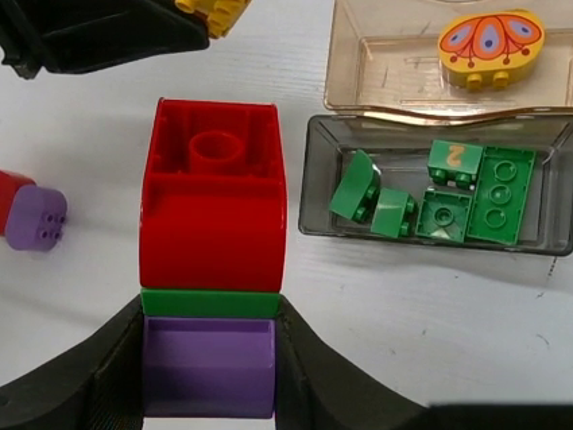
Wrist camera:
Which sits further from the lens, the surface at (410, 272) or the surface at (167, 410)?
(1) the surface at (410, 272) (2) the surface at (167, 410)
1
From the camera, how far is the surface at (189, 201)?
(1) 0.195 m (2) 0.117 m
2
Please tell me the depth of the surface at (132, 286) as seen from the camera.
(1) 0.464 m (2) 0.745 m
1
What depth does the camera see the surface at (436, 46) at?
(1) 0.213 m (2) 0.406 m
2
Can you tell how far the surface at (289, 407) is from the camera?
(1) 0.097 m (2) 0.056 m
1
If I'm looking through this camera, how far away is the surface at (471, 361)?
(1) 0.376 m (2) 0.188 m
1
Estimate the true distance between the surface at (289, 407) and the surface at (471, 361).
(1) 1.725 m (2) 0.978 m (3) 0.314 m (4) 0.554 m
3
Tell me the distance between the surface at (167, 410) and the surface at (410, 272).
(1) 0.299 m (2) 0.200 m
1
